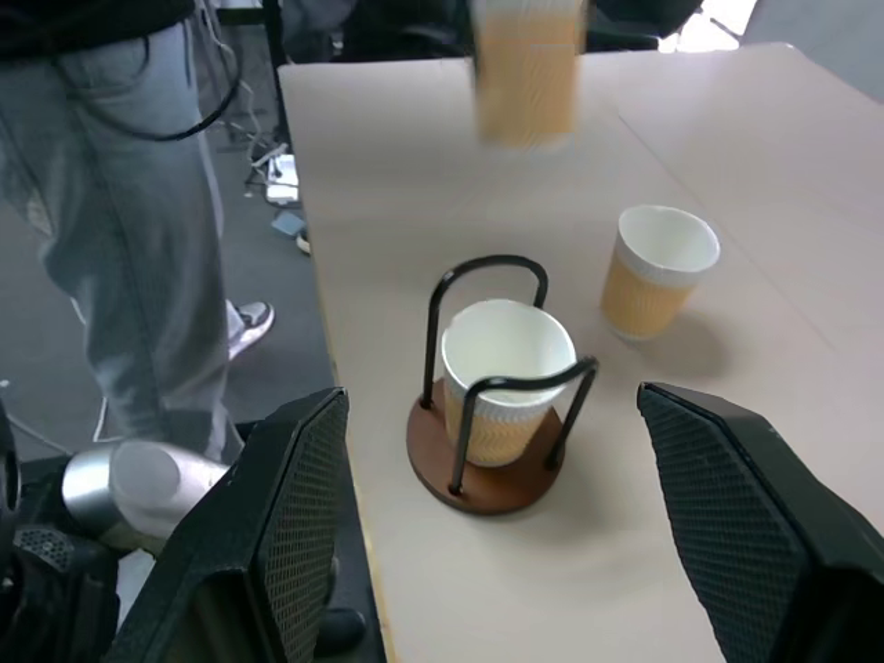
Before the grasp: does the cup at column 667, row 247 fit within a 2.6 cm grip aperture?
Nope.
